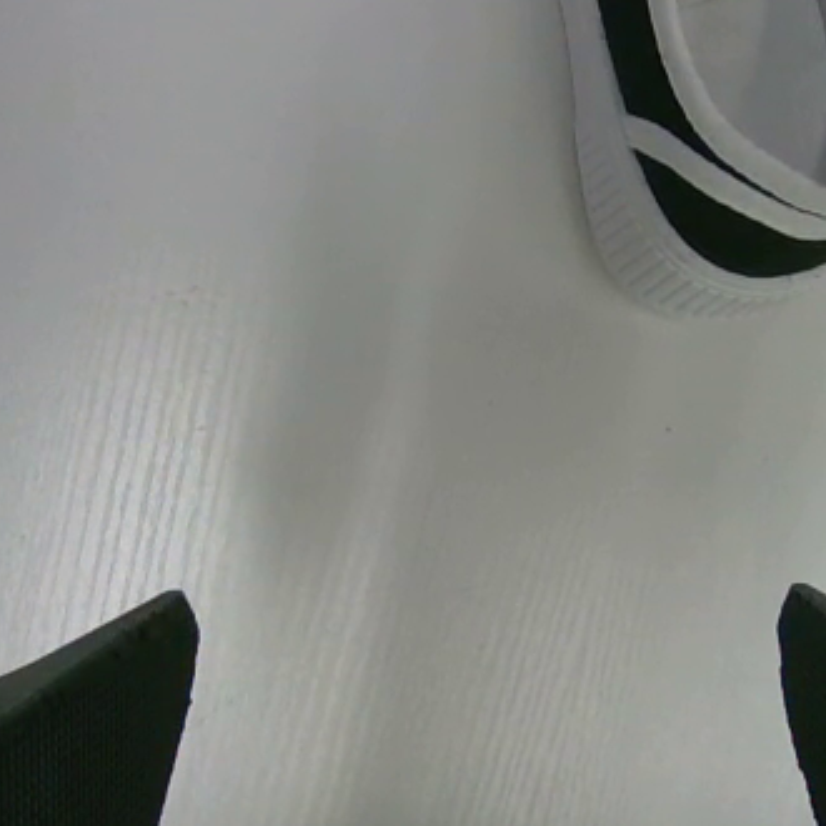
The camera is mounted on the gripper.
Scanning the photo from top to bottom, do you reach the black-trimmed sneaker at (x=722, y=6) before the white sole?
Yes.
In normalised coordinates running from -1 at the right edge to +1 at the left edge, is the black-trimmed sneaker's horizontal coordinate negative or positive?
Negative.
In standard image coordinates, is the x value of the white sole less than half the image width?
No.
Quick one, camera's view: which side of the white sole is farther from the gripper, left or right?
Right.
